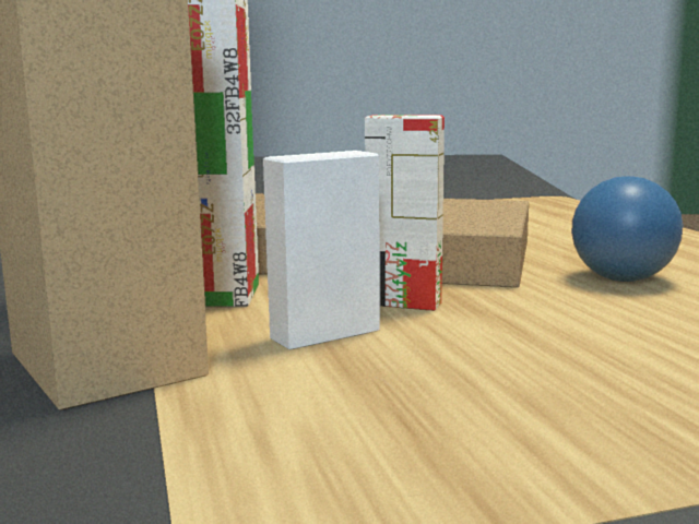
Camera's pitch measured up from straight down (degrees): 77 deg
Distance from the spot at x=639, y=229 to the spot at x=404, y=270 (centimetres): 12cm
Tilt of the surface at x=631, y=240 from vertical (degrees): 1 deg
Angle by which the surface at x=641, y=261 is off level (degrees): 65 deg
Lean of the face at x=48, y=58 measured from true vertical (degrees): 0 deg
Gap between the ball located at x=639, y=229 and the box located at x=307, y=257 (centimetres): 12cm
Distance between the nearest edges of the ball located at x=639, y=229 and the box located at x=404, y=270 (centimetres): 8cm
